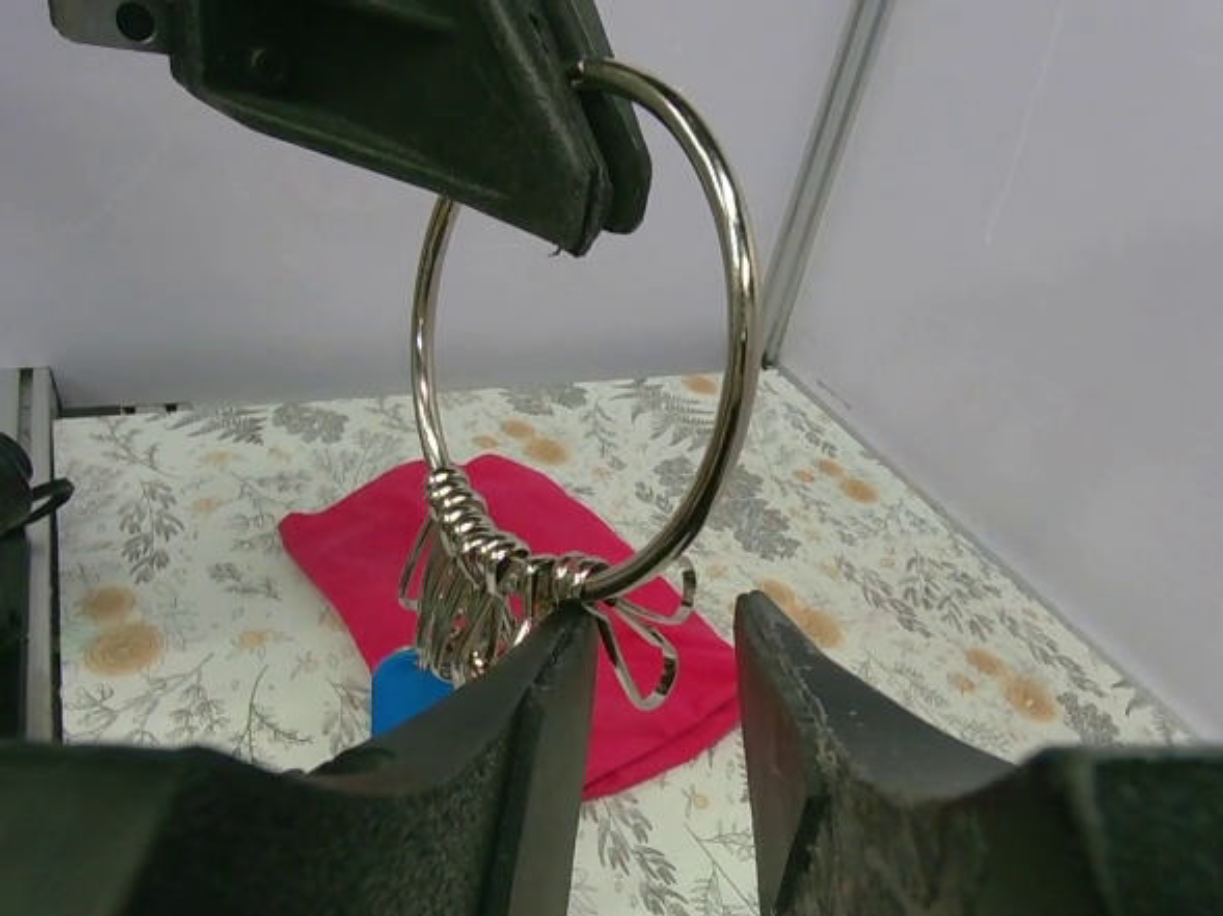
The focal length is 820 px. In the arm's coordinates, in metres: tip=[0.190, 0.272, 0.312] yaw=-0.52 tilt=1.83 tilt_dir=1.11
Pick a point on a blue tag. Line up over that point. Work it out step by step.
Blue tag: pixel (408, 690)
Where the gripper would land: (668, 609)
Offset right in the image ≈ -0.050 m
Offset up in the image ≈ 0.016 m (measured parallel to the ground, though from here the point appears below the landing spot)
Image right, in the arm's axes = (cos(yaw), sin(yaw)) = (cos(-0.52), sin(-0.52)) = (0.868, -0.497)
Image up, in the arm's axes = (-sin(yaw), cos(yaw)) = (0.497, 0.868)
Move = offset right × image right + offset up × image up = -0.050 × (0.868, -0.497) + 0.016 × (0.497, 0.868) = (-0.035, 0.039) m
Target = tip + move = (0.190, 0.272) + (-0.035, 0.039) = (0.155, 0.311) m
Distance to move = √((-0.035)² + 0.039²) = 0.052 m
Lined up before moving (within 0.02 m)? 0.052 ≥ 0.02, so no
